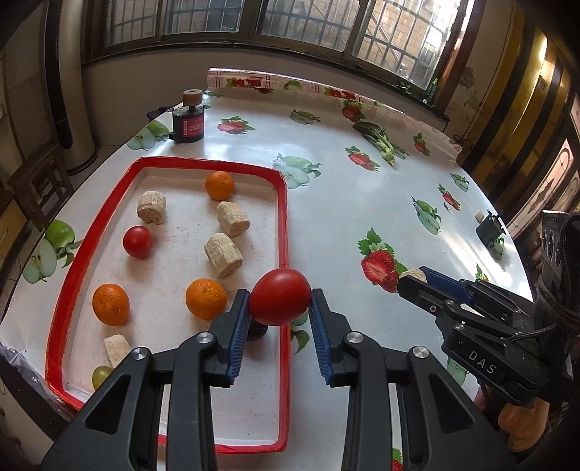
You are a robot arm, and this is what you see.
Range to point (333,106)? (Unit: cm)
about 55.0 cm
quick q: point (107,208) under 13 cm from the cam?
no
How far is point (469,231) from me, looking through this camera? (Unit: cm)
about 37.2 cm
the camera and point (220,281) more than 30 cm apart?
no
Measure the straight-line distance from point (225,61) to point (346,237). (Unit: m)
about 1.369 m
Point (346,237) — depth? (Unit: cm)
about 27.4 cm
